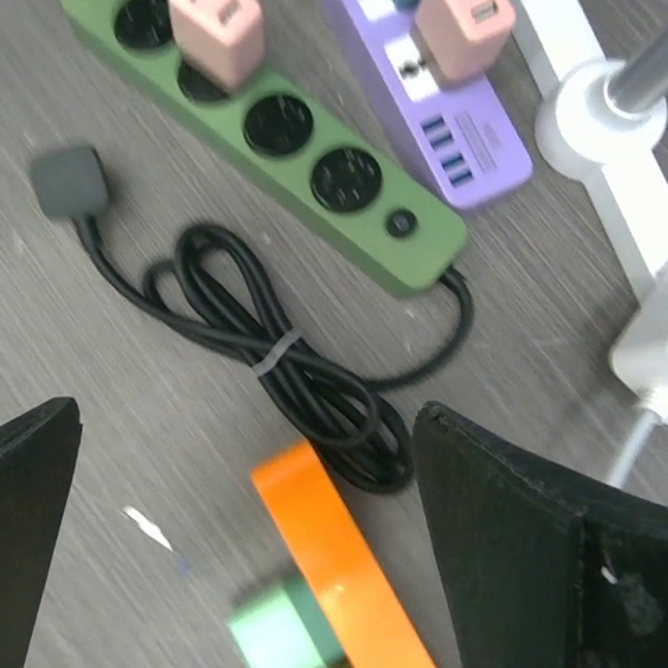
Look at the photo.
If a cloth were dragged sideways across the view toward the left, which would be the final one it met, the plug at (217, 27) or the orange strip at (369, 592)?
the plug
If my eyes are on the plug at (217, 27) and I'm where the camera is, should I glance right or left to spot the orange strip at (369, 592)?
right
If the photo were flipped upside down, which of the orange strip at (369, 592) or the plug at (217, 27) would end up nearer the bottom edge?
the plug
